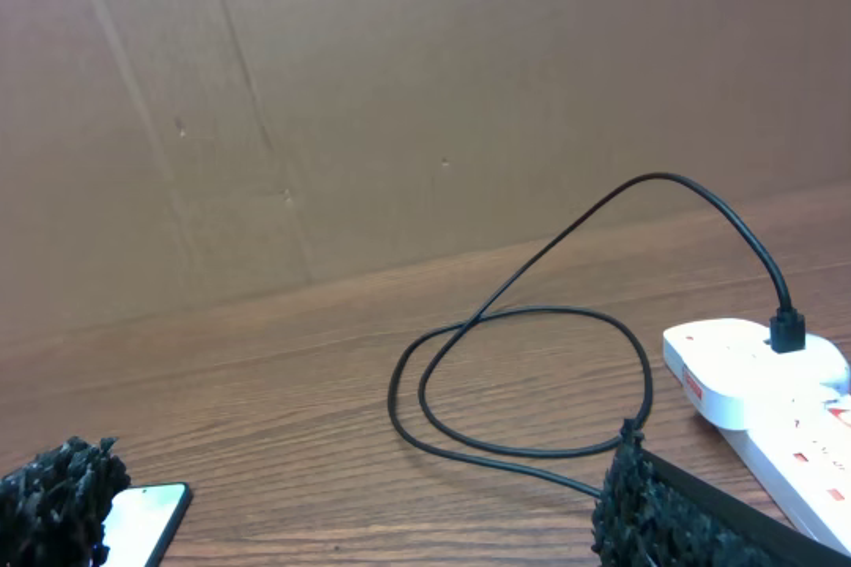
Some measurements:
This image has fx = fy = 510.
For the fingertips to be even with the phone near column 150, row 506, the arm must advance 19.2 cm.
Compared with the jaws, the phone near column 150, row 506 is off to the left.
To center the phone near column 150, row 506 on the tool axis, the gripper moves 15.3 cm to the left and 22.8 cm down.
